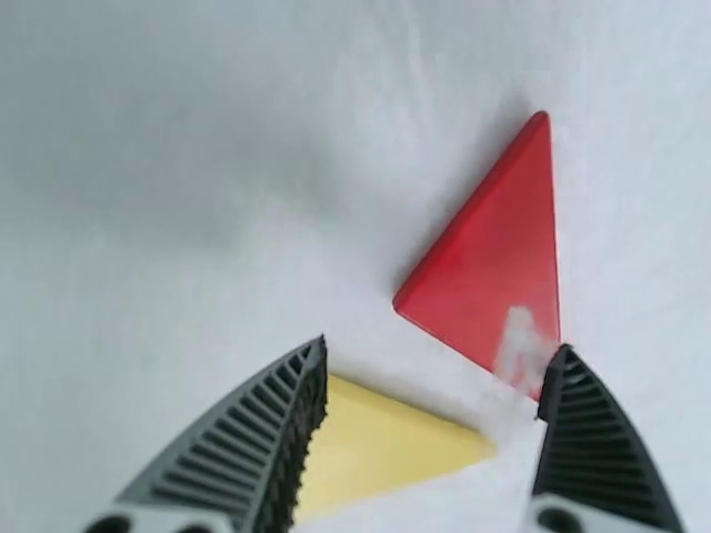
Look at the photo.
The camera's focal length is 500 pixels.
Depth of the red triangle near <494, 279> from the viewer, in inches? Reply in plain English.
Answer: Close to 5.7 in.
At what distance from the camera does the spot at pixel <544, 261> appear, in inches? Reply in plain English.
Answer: The spot at pixel <544, 261> sits about 5.7 in away.
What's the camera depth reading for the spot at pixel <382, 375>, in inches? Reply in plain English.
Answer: The spot at pixel <382, 375> sits about 6.2 in away.
